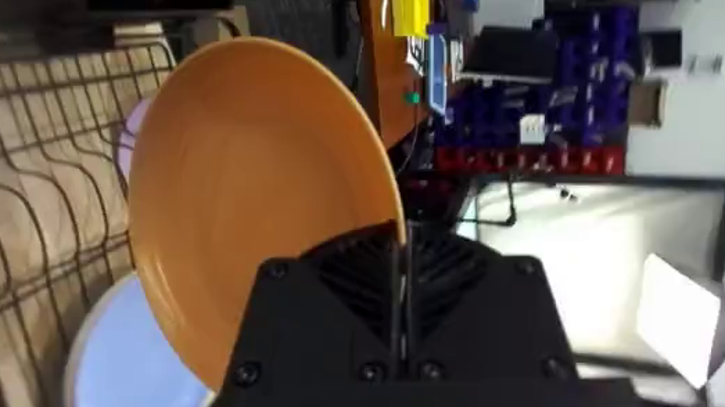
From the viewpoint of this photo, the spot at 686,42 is 3.7m away.
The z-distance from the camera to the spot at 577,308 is 2.6m.
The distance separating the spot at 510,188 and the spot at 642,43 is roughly 2.4m.
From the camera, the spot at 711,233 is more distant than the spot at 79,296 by 1.9m.
